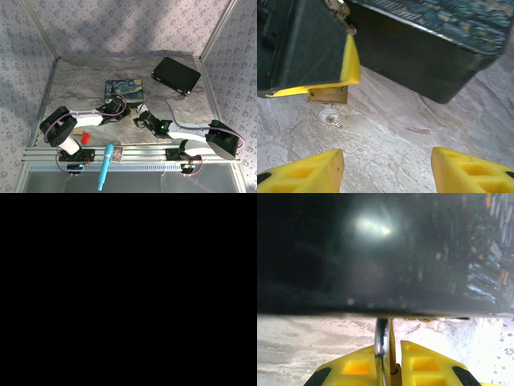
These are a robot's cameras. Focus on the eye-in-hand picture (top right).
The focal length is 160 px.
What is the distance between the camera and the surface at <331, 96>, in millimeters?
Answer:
121
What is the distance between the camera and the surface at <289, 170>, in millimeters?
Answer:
68
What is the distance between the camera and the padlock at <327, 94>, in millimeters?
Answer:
119
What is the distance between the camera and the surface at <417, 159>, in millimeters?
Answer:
151
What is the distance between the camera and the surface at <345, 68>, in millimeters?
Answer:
103
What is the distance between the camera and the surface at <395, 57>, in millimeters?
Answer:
146
